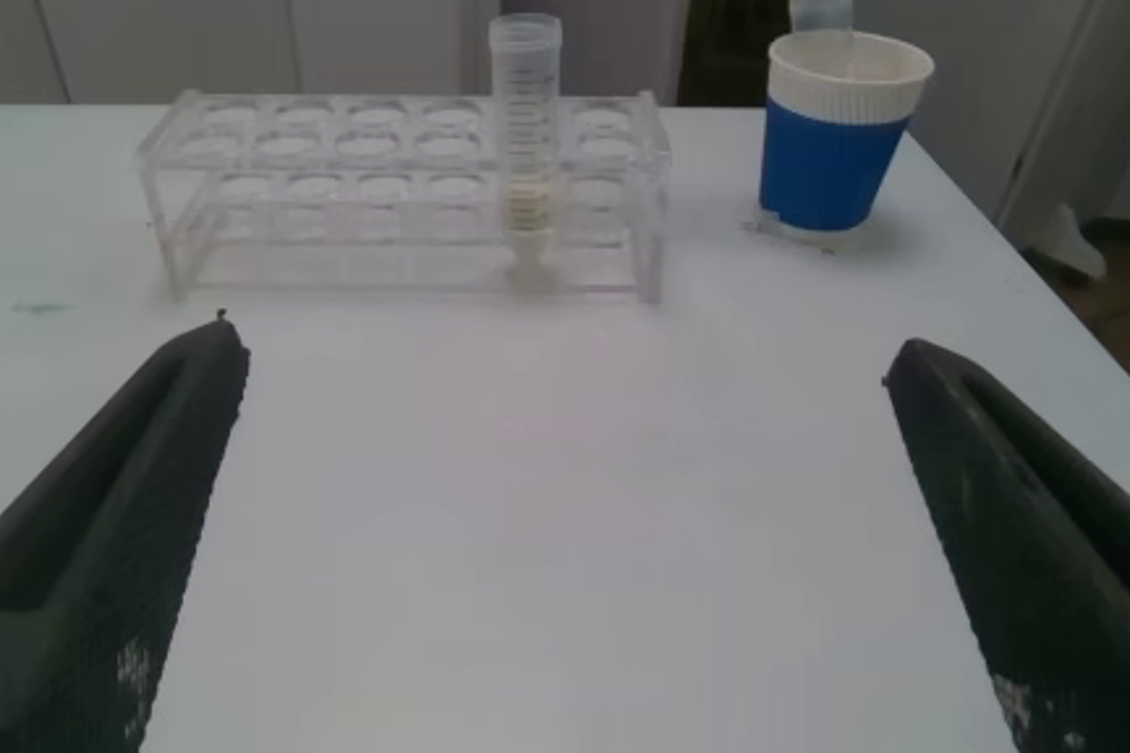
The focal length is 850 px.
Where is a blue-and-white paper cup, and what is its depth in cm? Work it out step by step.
Position in the image: (835, 139)
Edges: (837, 242), (853, 31)
Span in the image = √((853 − 837)² + (242 − 31)²) = 212 px
True span ≈ 10.7 cm
Depth = focal length × true span / span in the image = 850 × 10.7 / 212 = 42.9 cm
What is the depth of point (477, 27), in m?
1.065
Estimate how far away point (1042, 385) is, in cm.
36.2
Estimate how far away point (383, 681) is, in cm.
25.9
